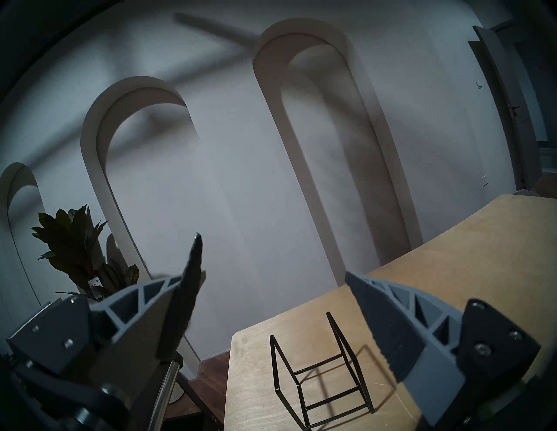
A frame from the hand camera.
Prompt: For this image, determine the depth of the point at (x=200, y=33). (in metres) Round it. Digits only.
Response: 1.3

Prompt: I'm checking: the point at (x=203, y=333) further than 1.3 m from the camera?
Response: Yes

Prompt: camera to the point at (x=376, y=152) distance pls
(in metres) Round it. Digits only.
Response: 1.7

Prompt: Along the viewing direction, how far away is the point at (x=324, y=36), in metres? Round it. Digits only.
Response: 1.5

Prompt: How far does the camera sit from the point at (x=251, y=256), in metres? Round it. Digits only.
Response: 1.4

Prompt: Tell me if the point at (x=278, y=113) is nearer to the camera than 2 m.
Response: Yes

